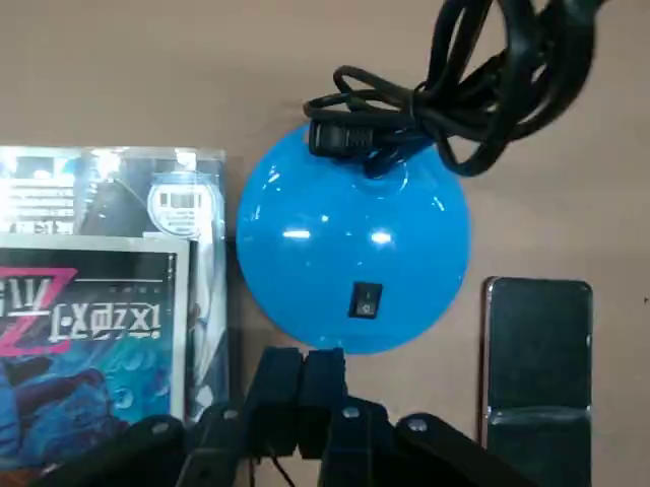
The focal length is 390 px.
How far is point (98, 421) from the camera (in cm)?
19.3
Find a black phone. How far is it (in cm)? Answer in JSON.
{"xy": [538, 355], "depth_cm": 24.7}
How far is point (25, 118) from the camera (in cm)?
20.6
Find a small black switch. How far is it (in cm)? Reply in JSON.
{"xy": [367, 299], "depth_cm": 19.9}
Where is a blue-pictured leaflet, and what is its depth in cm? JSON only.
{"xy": [91, 303], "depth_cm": 19.2}
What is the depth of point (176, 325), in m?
0.205
